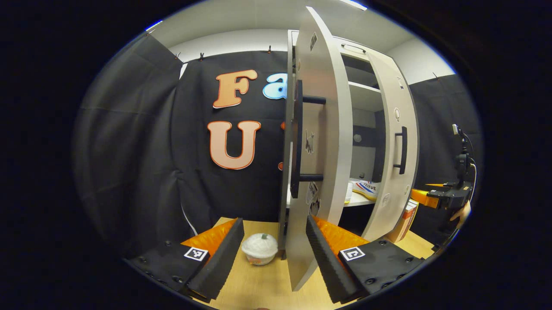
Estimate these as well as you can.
What depth would a depth sensor at the camera report for the spot at x=186, y=110, in mm? Reply in plain English.
Around 775mm.
What depth would a depth sensor at the camera report for the spot at x=188, y=212, in mm? Reply in plain English.
Around 754mm.
What depth would a depth sensor at the camera report for the spot at x=259, y=107, in mm? Reply in plain English.
Around 777mm.
What depth would a depth sensor at the camera report for the spot at x=382, y=163, in mm? Reply in plain English.
Around 547mm.
What depth would a depth sensor at the camera report for the spot at x=177, y=108, in mm? Reply in plain English.
Around 753mm.
What depth would a depth sensor at the camera report for the spot at x=323, y=221, in mm? Reply in plain English.
Around 124mm.
Let me know the depth of the spot at x=162, y=204. Report lengths in mm. Reply in plain English.
The camera is 594mm from the spot at x=162, y=204.
